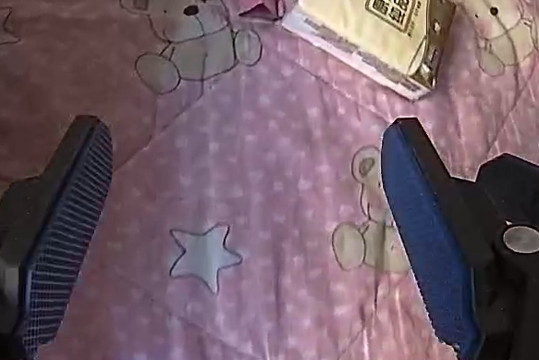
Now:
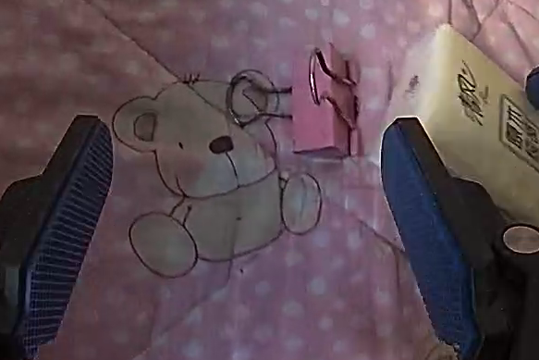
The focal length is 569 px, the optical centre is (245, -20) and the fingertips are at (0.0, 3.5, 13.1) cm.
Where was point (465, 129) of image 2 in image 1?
[334, 1]
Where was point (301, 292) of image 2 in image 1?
[254, 104]
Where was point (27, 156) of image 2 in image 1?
[67, 22]
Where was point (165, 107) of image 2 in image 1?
out of view
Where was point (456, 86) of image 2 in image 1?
out of view
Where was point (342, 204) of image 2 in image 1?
[276, 48]
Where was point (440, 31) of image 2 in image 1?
out of view
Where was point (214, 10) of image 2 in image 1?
out of view
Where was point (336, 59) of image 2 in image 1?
out of view
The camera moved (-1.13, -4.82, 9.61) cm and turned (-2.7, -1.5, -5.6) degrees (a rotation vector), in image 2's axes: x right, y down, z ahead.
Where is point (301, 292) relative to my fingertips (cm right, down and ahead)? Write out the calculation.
In image 1: (254, 104)
Lens distortion: too large to triangulate
Estimated depth: about 14.7 cm
Right of the camera: about 1.6 cm
Down from the camera: about 9.1 cm
Offset = (right, down, depth) - fingertips = (1.6, 9.1, 14.7) - (0.0, 3.5, 13.1) = (1.6, 5.6, 1.6) cm
Would the fingertips close on that exact spot? no
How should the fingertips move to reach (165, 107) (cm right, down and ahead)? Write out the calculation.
In image 1: out of view, so can't triangulate
Estimated depth: about 16.2 cm
Right of the camera = (x - centre x) * depth / focal length = (165 - 245) * 16.2 / 569 = -2.3 cm
Down from the camera = (y - centre y) * depth / focal length = (107 - (-20)) * 16.2 / 569 = 3.6 cm
Offset = (right, down, depth) - fingertips = (-2.3, 3.6, 16.2) - (0.0, 3.5, 13.1) = (-2.3, 0.1, 3.1) cm
Would the fingertips close on that exact spot? no
